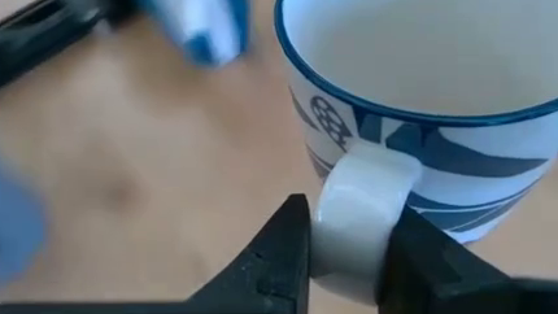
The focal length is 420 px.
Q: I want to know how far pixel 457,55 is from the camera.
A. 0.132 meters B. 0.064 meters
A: A.
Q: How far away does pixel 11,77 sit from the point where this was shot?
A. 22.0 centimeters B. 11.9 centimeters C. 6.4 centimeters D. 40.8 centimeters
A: D.
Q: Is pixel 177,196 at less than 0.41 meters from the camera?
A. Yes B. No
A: A.
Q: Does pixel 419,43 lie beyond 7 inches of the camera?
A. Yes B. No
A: B.
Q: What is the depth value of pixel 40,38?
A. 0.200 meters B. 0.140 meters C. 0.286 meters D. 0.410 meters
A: D.
